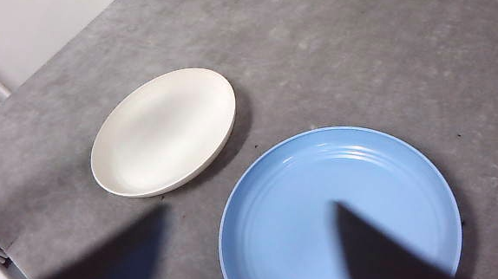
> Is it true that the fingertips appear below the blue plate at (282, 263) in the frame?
no
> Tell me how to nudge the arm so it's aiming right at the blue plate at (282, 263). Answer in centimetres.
2.9 to the right, 16.9 down
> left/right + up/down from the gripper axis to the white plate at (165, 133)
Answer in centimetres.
10.8 to the left, 12.9 down
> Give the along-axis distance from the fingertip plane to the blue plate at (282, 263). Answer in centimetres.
17.0
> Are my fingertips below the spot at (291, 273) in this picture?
no
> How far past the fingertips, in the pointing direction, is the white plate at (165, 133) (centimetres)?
36.5
